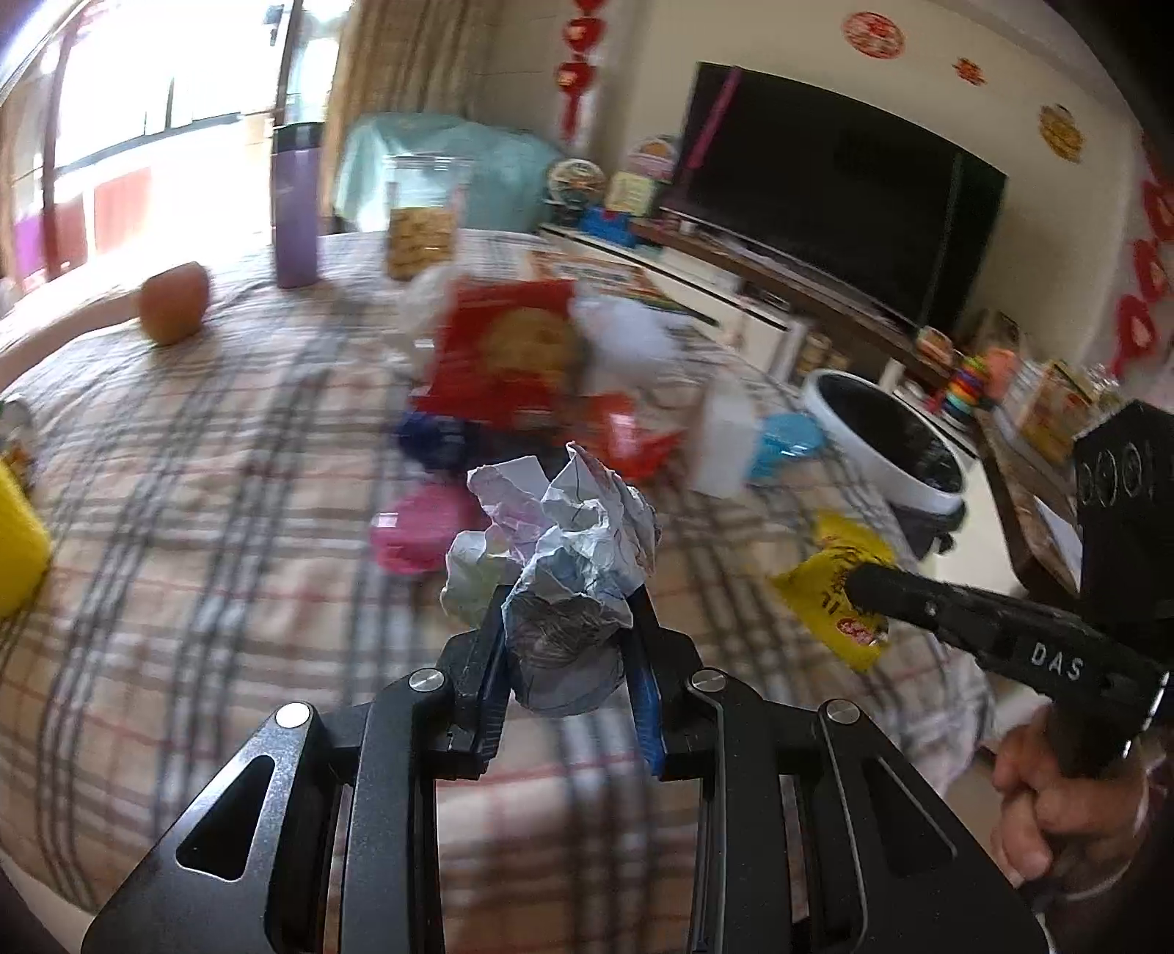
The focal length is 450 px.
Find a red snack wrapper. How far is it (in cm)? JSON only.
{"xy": [507, 346], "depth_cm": 19.1}
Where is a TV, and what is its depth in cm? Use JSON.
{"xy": [800, 170], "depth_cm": 114.7}
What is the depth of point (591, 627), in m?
0.09
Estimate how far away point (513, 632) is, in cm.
9.1
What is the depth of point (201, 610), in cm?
14.6
